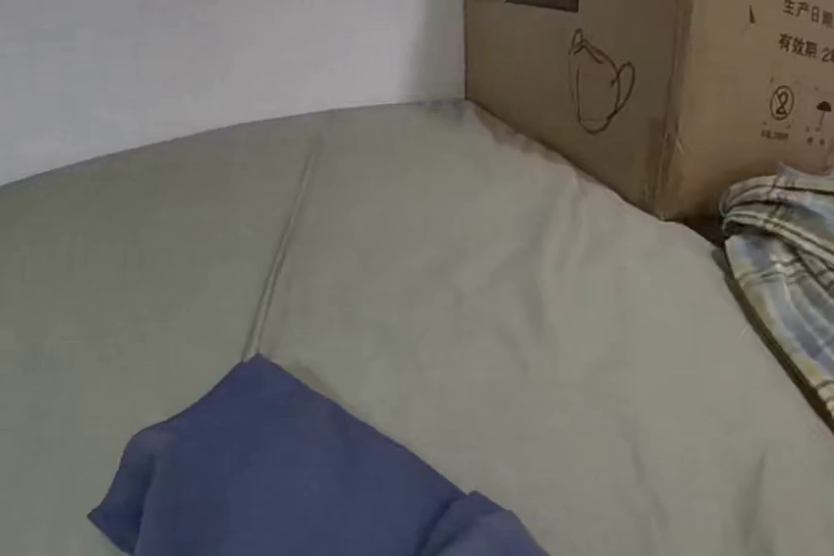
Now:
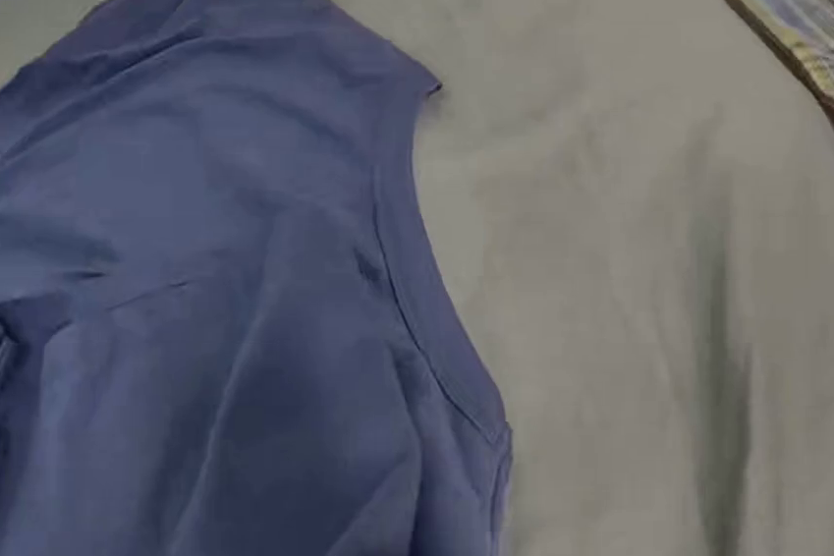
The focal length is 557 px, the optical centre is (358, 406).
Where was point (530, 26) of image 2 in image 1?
[593, 365]
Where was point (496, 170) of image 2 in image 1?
[582, 539]
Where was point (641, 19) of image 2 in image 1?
[686, 356]
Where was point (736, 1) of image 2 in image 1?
[761, 326]
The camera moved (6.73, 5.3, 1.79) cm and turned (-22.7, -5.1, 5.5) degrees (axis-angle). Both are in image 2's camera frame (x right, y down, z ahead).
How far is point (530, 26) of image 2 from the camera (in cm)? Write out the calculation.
Match in image 1: (593, 365)
Lens distortion: too large to triangulate
Depth ≈ 25.9 cm
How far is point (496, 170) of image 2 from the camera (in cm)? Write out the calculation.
Match in image 1: (582, 539)
Lens distortion: too large to triangulate
Depth ≈ 21.3 cm
